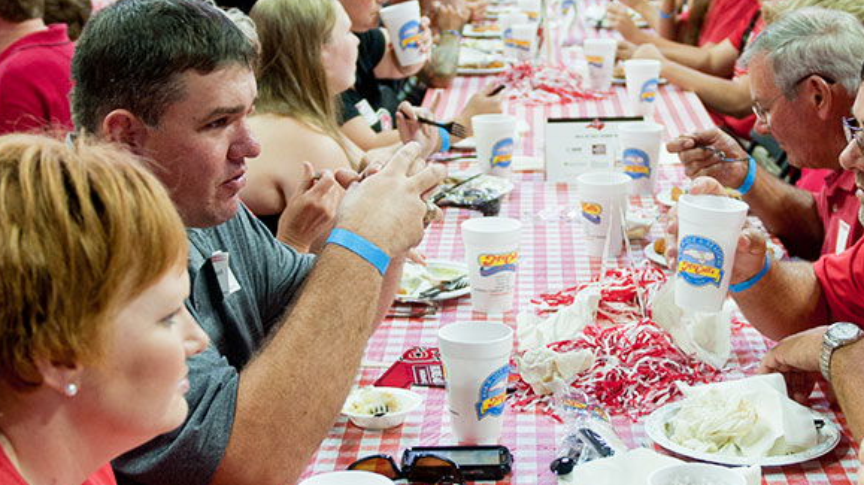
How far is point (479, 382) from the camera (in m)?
2.16
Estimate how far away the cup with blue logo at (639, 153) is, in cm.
354.1
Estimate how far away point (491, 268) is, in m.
2.80
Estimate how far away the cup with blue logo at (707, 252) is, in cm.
252.5
